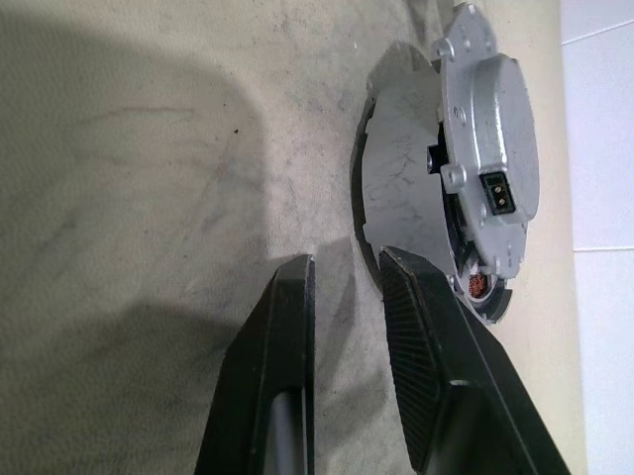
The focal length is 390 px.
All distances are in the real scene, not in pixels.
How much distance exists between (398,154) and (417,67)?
0.277ft

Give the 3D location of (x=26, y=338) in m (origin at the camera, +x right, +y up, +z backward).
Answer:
(-0.047, -0.017, -0.064)

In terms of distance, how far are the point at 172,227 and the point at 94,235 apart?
0.050ft

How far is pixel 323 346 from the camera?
0.11 m

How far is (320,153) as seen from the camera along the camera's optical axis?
4.83 inches

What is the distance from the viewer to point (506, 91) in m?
0.12

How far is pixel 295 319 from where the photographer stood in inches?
2.75

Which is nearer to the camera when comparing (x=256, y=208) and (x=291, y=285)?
(x=291, y=285)

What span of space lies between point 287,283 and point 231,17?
7.0 cm

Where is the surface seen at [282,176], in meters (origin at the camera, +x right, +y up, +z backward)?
(-0.008, 0.017, -0.109)

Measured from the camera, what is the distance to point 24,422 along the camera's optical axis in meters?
0.06

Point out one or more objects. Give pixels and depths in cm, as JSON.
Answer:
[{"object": "motor housing", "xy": [482, 287], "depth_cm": 13.8}]

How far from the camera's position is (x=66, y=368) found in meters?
0.07

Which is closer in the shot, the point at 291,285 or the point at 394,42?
the point at 291,285

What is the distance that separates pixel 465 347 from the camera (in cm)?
6.4

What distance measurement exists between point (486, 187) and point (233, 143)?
7.4 cm

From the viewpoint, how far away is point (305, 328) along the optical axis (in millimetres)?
69
